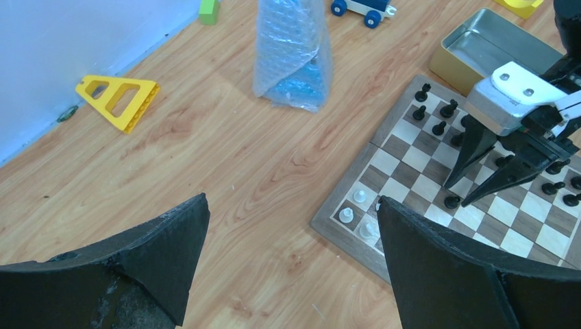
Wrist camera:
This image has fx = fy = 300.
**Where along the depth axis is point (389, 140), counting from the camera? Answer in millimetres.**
414 millimetres

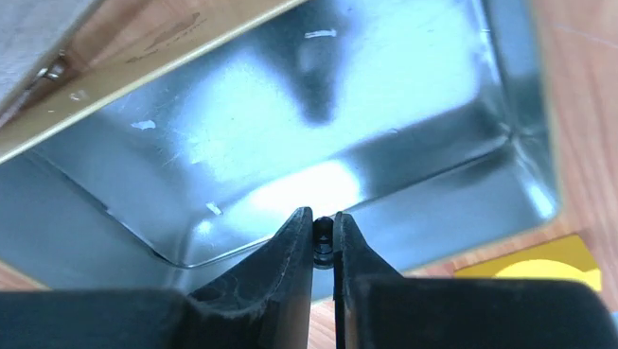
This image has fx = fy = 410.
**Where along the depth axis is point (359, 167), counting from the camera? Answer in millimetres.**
187 millimetres

